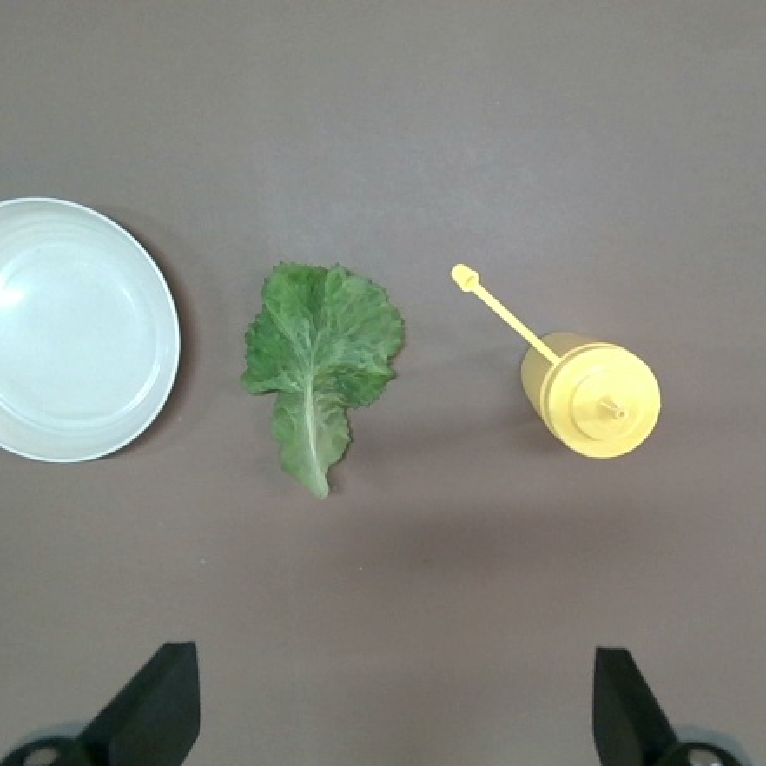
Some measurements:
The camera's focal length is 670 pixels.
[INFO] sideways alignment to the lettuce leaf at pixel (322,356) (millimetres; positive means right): -80
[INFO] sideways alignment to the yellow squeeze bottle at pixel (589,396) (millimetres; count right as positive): 88
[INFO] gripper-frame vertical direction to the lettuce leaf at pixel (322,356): up
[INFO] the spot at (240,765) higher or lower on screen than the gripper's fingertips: lower
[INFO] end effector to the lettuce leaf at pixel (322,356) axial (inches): 14
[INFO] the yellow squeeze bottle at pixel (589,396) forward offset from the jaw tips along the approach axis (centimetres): 20
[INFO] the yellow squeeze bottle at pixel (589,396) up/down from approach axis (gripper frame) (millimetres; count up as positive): 49
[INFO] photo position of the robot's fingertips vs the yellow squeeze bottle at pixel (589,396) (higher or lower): lower
